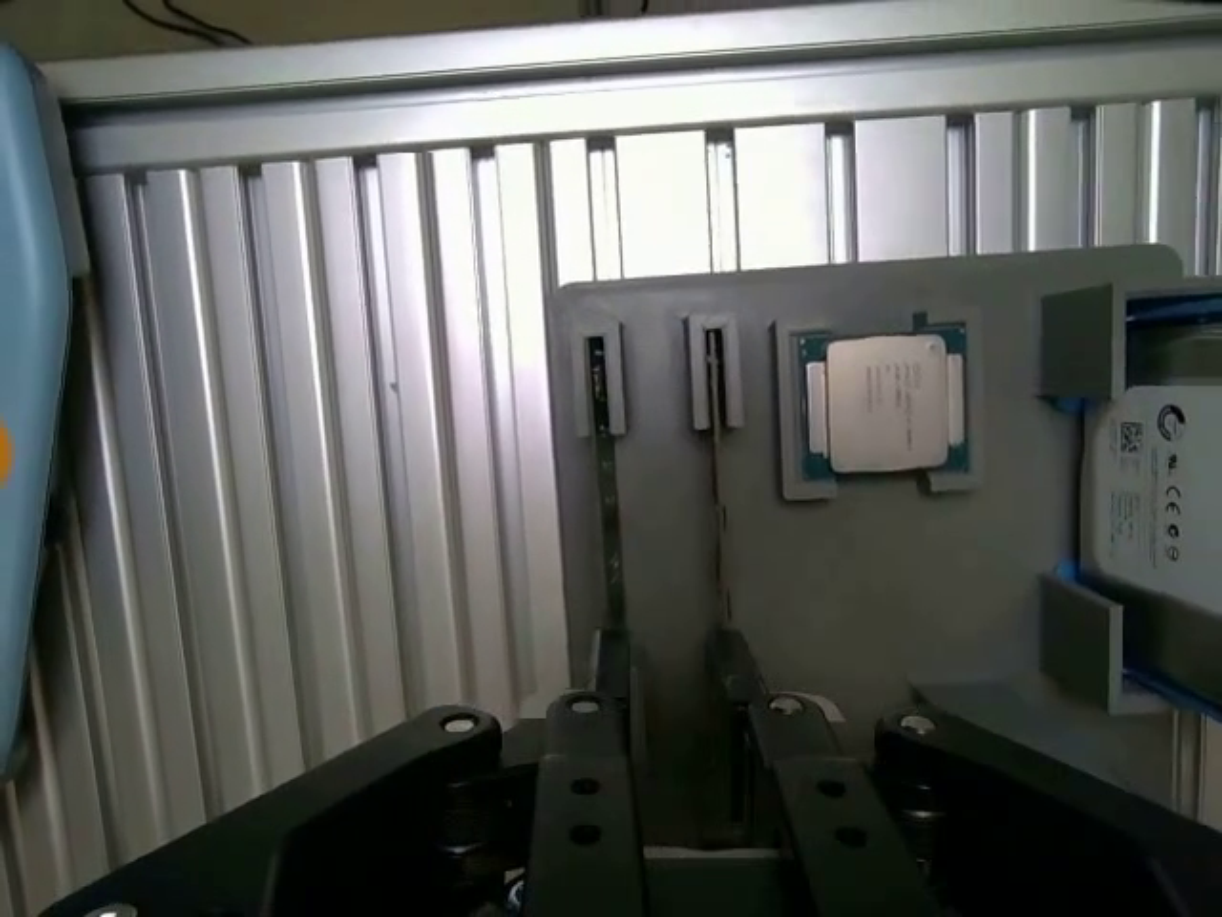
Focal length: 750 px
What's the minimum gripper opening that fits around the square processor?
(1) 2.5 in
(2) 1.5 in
2
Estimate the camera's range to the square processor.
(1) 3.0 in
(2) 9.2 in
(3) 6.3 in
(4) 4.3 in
2
